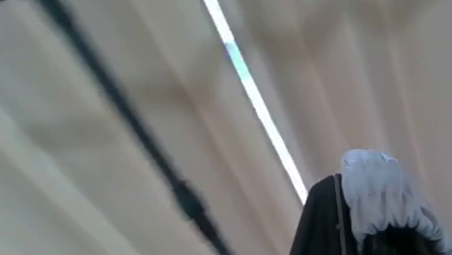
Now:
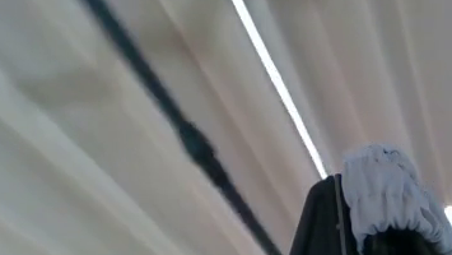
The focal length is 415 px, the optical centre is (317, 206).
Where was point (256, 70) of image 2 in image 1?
[254, 125]
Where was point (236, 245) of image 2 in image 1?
out of view
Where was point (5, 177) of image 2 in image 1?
[8, 213]
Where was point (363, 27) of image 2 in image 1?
[358, 89]
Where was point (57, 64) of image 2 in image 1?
[66, 112]
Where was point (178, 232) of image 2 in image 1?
out of view
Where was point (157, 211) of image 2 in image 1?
[152, 250]
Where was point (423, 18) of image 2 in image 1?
[416, 82]
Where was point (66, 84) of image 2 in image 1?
[73, 131]
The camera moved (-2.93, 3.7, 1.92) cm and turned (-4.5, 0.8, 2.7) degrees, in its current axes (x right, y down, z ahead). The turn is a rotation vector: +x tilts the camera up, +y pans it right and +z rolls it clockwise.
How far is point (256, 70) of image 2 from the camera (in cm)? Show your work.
Same point in image 1: (254, 125)
Lens distortion: small
Corrected for the turn = (254, 125) rotated by (4.5, -0.8, -2.7) degrees = (242, 94)
Parallax in y = 94 - 70 = 24 px
Pixels from centre = 94 - 206 = -112 px
Depth = (focal length * move down - pixels from centre * move ahead) / parallax = (415 * 3.7 - (-112) * 1.92) / 24 = (1535.5 - (-215.04)) / 24 = 1750.54 / 24 = 72.9 cm
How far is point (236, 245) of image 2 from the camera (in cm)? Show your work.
Same point in image 1: out of view, so can't triangulate
Depth: about 108.7 cm
